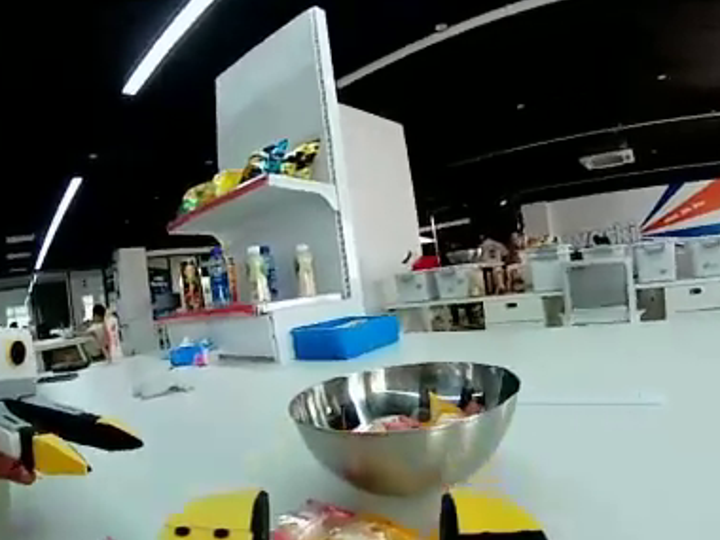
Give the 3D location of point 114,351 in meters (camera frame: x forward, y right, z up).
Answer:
(1.411, -1.019, -0.320)

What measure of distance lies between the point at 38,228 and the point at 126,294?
2.343m

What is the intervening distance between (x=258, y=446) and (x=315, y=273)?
94.3cm

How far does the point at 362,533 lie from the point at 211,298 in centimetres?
120.2

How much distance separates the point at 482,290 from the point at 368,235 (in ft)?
3.511

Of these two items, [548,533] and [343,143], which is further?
[343,143]

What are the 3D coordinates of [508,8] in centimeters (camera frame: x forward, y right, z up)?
(226.8, 105.5, 189.0)

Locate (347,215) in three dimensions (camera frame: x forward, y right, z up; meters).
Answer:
(1.369, -0.042, 0.190)

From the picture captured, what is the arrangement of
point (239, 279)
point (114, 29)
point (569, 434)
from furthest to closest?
point (114, 29) → point (239, 279) → point (569, 434)

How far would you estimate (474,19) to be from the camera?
243.5 cm

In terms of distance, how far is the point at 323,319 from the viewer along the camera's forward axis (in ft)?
3.997

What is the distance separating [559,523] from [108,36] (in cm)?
316.1

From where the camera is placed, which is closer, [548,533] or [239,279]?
[548,533]

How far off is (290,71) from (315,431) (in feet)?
5.018

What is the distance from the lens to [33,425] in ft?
0.822

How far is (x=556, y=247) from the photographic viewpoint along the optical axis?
218.8 cm

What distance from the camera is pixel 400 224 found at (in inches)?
142.37

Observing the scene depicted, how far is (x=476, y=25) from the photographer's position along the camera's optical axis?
2495 mm

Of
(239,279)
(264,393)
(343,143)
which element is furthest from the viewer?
(343,143)

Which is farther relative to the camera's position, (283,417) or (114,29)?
(114,29)

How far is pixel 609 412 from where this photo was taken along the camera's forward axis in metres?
0.387

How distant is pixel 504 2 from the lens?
7.484 ft

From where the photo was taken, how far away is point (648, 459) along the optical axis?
0.258 m
